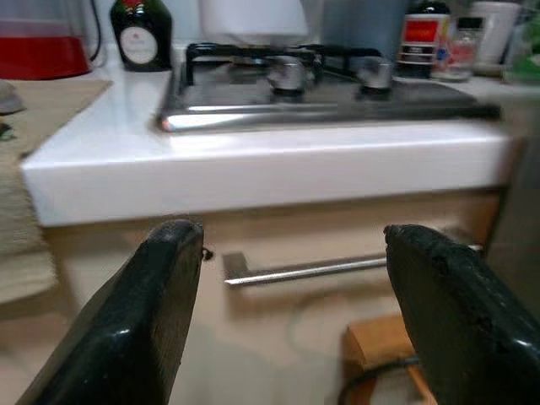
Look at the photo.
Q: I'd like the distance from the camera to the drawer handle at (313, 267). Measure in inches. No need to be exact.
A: 9 in
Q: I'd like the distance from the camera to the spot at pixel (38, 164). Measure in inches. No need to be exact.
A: 7 in
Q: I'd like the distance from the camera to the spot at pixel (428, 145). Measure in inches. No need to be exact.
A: 9 in
